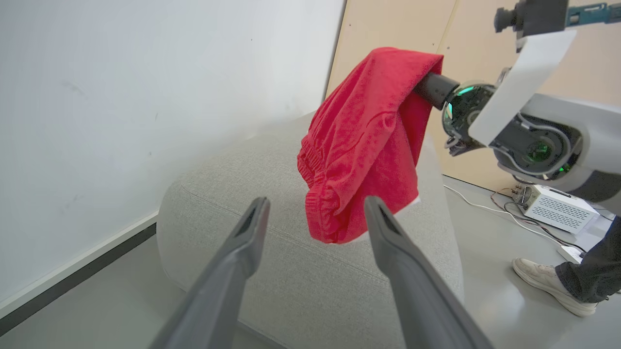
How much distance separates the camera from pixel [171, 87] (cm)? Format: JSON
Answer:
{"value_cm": 59.3}
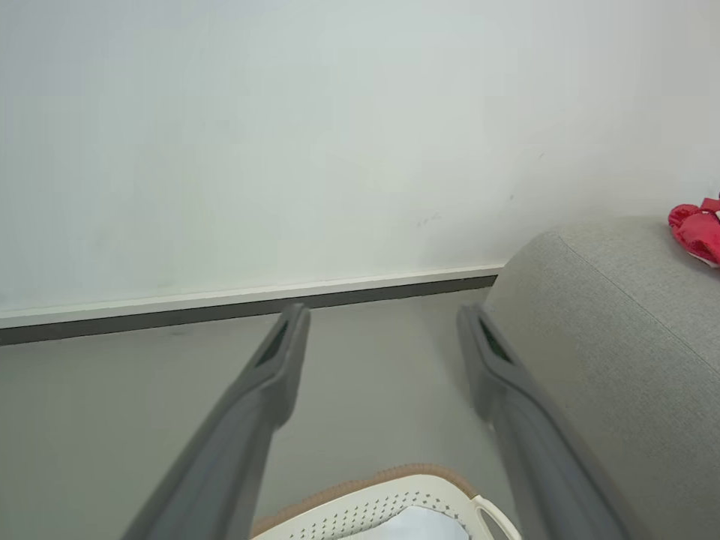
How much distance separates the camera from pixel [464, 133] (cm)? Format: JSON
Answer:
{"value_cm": 66.0}
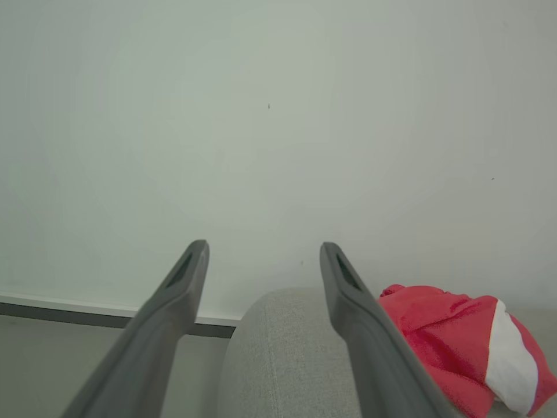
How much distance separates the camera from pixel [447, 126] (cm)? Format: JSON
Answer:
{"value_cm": 62.7}
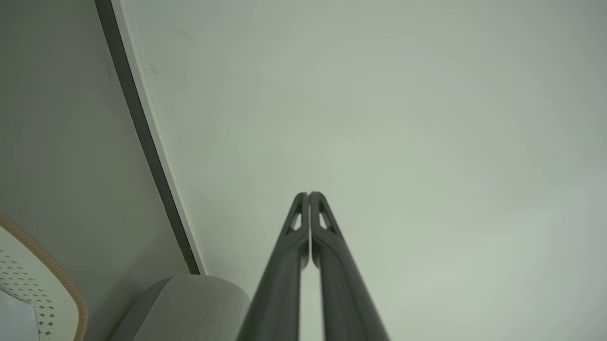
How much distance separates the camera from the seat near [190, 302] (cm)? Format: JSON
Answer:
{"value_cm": 59.7}
